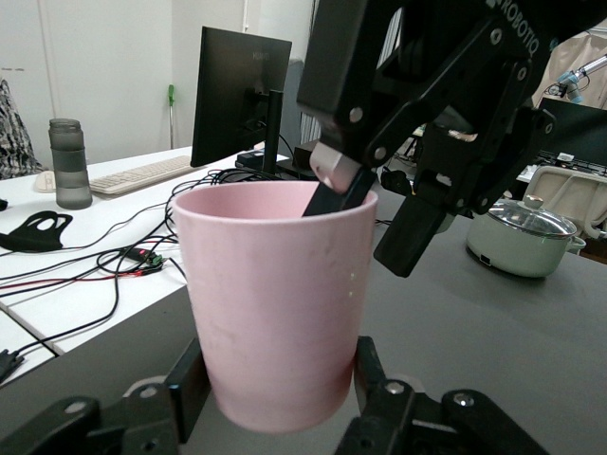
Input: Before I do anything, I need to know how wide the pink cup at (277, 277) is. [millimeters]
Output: 54 mm or so.
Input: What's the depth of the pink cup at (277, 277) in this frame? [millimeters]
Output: Maybe 97 mm.
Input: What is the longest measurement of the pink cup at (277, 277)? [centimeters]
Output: It comes to about 9.5 cm.
